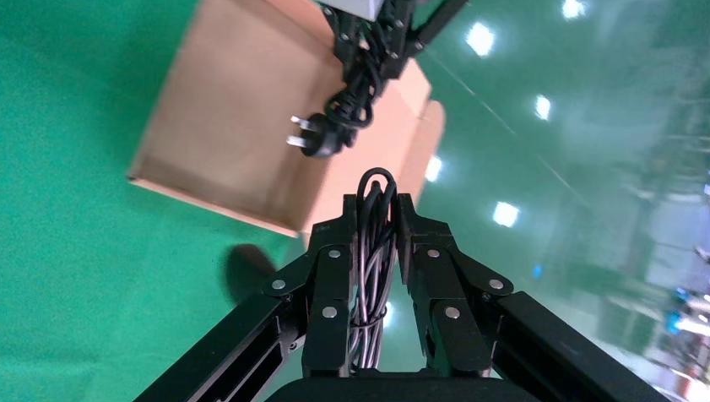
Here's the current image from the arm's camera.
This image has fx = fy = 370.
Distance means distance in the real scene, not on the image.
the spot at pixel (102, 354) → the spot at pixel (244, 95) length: 30.7 centimeters
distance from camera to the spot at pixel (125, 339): 37.8 centimeters
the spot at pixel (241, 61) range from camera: 40.6 centimeters
